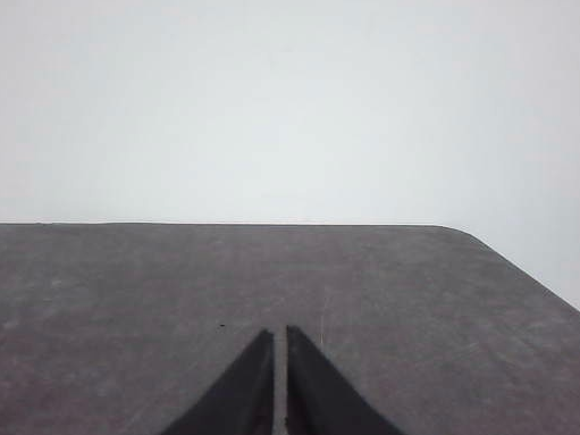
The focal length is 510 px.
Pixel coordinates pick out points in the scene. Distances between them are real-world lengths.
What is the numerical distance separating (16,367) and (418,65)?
597 millimetres

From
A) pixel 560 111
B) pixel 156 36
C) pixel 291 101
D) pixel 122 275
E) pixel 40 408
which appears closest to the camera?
pixel 40 408

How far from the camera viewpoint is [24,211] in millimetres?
705

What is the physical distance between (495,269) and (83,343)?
0.485m

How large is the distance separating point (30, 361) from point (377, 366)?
279mm

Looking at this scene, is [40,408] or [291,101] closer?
[40,408]

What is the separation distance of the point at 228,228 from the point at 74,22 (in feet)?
1.078

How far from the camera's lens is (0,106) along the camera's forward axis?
0.659 m

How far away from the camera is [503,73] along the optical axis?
729mm

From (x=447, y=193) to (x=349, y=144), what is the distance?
17.3 cm

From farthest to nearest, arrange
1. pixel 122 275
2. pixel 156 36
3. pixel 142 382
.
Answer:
pixel 156 36
pixel 122 275
pixel 142 382

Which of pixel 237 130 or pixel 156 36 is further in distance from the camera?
pixel 237 130

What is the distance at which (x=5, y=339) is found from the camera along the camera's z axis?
1.414ft

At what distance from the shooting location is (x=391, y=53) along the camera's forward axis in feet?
2.306

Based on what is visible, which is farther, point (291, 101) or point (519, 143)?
point (519, 143)

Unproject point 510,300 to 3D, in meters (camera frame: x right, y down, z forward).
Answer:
(0.240, 0.091, 0.567)

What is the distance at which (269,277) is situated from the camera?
58.4 centimetres

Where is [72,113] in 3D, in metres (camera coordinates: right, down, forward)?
(-0.286, -0.137, 0.673)

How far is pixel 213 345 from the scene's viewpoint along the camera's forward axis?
17.37 inches

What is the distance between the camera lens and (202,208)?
0.737 metres

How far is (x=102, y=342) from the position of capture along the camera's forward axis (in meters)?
0.435

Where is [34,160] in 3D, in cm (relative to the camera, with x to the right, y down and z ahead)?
(-34.2, -7.6, 68.5)
